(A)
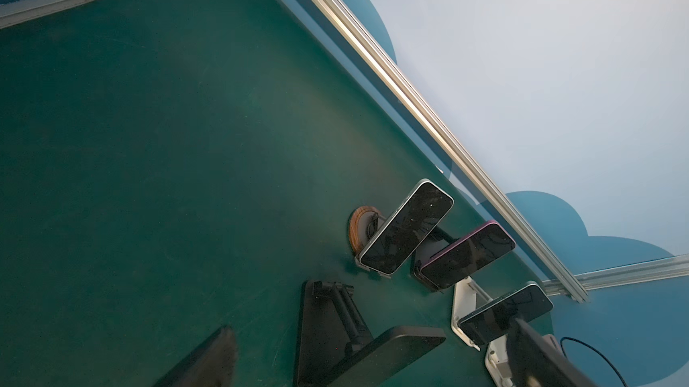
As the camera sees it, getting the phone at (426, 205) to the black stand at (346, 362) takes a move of 3.7 inches to the left, 4.2 inches down and 5.0 inches back.
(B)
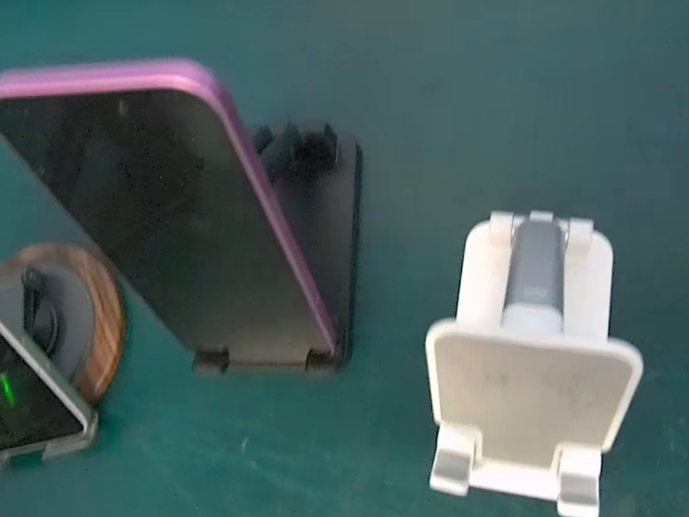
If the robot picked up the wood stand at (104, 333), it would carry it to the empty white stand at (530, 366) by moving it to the right in the frame.
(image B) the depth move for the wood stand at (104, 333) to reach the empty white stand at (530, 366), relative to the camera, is closer
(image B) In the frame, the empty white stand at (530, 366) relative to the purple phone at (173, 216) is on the right.
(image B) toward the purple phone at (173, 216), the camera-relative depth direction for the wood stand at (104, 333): closer
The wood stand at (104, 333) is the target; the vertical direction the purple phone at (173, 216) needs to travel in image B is down.
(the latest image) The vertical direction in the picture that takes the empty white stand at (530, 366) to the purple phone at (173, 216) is up.
